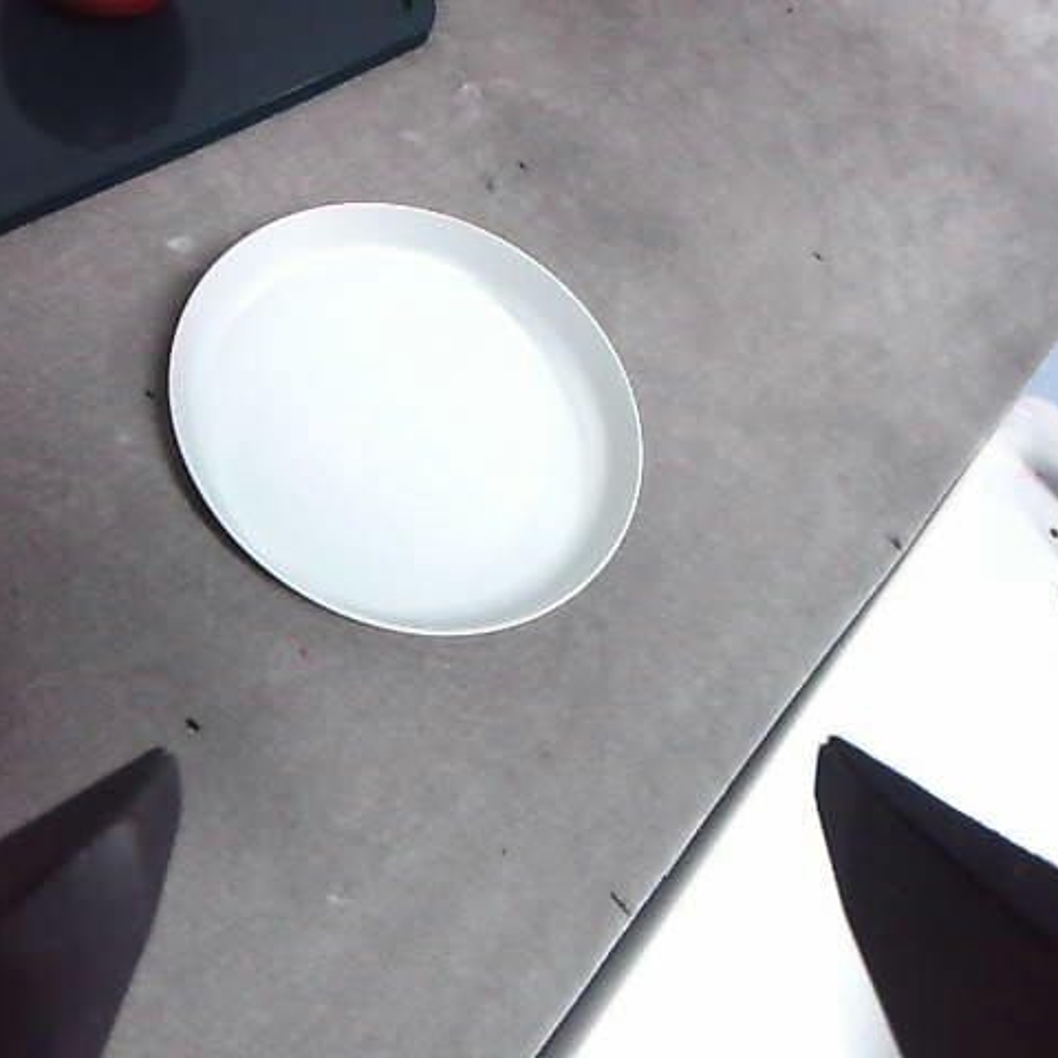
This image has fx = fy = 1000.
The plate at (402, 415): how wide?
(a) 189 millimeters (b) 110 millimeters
(a) 189 millimeters
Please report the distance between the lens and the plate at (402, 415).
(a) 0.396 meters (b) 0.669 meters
(a) 0.396 meters
